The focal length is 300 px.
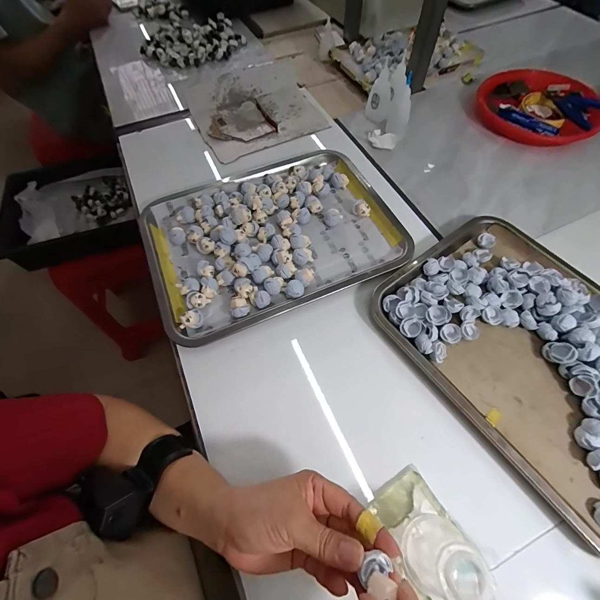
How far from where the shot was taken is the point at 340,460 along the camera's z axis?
36.3cm

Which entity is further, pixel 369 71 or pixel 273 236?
pixel 369 71

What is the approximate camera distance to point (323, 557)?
0.209 m

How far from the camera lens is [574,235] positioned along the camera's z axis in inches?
17.70

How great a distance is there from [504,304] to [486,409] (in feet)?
0.451

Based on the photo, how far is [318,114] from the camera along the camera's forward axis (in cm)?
64.4

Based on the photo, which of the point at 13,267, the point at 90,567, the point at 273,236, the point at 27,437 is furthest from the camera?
the point at 13,267

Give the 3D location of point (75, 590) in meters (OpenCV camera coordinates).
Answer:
(-0.133, 0.172, 0.176)

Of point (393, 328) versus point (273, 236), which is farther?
point (273, 236)

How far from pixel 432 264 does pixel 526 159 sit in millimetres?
319

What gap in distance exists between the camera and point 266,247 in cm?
43.4

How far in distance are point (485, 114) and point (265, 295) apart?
1.763ft

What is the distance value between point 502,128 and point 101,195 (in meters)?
1.306

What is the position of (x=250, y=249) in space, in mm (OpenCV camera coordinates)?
(-73, -75, 438)

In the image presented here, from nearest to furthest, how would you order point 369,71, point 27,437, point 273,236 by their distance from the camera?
point 27,437
point 273,236
point 369,71

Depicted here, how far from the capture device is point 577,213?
0.465 metres

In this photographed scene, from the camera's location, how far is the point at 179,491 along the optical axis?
25.5 cm

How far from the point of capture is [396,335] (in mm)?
356

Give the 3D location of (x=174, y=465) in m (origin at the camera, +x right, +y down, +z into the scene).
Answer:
(-0.114, 0.150, 0.272)

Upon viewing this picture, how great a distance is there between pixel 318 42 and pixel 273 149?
42.2 cm

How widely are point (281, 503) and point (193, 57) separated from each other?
151.2 centimetres

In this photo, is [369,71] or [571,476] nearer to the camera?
[571,476]

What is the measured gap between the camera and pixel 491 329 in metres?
0.374
